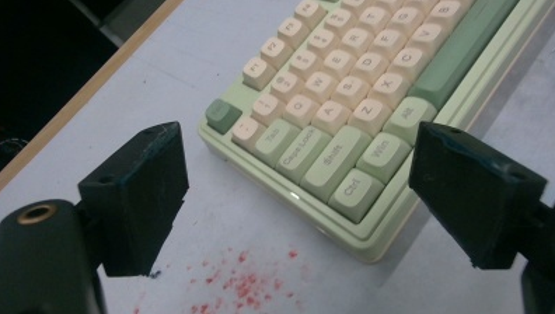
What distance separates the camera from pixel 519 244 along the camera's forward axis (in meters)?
0.069

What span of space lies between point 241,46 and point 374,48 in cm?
15.1

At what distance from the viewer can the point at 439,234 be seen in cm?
14.2

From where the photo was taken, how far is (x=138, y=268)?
0.074 metres

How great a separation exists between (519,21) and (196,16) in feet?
1.038

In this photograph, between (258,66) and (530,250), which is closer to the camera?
(530,250)

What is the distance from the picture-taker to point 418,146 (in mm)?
96

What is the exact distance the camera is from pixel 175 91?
30.1cm

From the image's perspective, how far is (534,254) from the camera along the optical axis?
64 mm

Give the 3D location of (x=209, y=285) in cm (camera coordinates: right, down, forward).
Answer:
(-4.0, 7.6, 18.0)

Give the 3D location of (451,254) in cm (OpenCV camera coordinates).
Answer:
(7.9, 4.4, 13.6)

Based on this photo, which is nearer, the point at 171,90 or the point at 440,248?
the point at 440,248

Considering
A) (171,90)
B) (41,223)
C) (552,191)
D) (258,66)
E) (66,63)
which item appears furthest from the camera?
(66,63)

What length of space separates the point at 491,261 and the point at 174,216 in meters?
0.086

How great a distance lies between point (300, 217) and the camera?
176 mm

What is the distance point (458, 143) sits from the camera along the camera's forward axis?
0.268 feet

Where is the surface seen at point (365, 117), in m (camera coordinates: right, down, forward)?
(0.045, -0.020, 0.155)

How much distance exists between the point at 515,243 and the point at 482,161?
0.020 metres

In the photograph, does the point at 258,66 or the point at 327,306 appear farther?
the point at 258,66

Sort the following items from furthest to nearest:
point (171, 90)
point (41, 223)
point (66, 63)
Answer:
point (66, 63)
point (171, 90)
point (41, 223)

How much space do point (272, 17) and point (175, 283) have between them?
0.800 ft

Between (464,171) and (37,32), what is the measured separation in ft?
5.675

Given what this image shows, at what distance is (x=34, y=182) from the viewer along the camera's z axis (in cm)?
32.7
